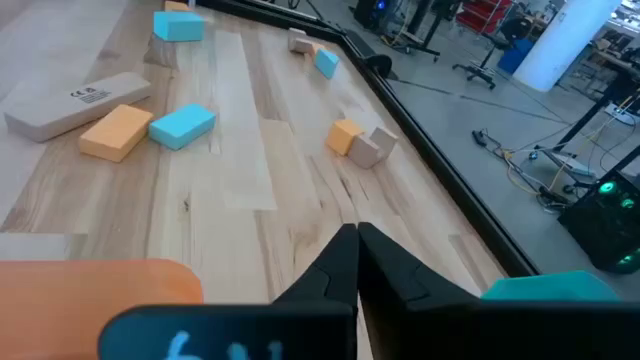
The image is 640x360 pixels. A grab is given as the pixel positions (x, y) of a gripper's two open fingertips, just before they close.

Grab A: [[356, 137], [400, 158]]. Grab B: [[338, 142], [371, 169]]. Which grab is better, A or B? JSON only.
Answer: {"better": "A", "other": "finger_hits_object"}

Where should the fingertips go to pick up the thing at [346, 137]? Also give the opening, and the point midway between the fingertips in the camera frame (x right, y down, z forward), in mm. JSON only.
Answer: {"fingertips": [[321, 134], [384, 167]], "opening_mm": 85, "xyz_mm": [34, -39, 388]}

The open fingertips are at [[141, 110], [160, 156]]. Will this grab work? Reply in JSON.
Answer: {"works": true}

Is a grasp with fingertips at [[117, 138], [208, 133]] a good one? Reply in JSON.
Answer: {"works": false, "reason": "too_narrow"}

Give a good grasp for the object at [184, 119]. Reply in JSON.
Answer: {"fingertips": [[156, 112], [177, 163]]}

